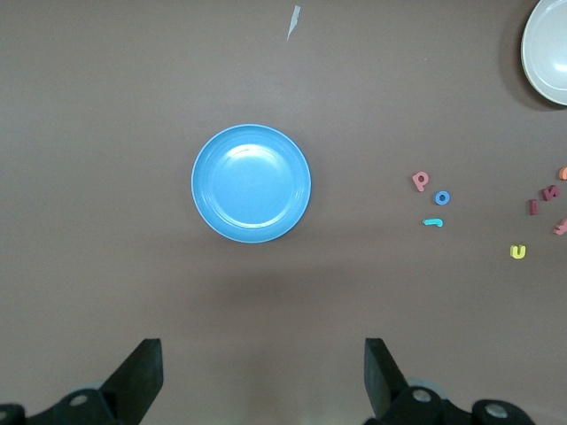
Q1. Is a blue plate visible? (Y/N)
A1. Y

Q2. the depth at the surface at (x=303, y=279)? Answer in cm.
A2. roughly 62.3 cm

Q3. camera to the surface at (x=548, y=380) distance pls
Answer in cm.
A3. roughly 67.0 cm

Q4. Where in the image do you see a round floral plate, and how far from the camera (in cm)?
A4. I can't find the round floral plate in this picture.

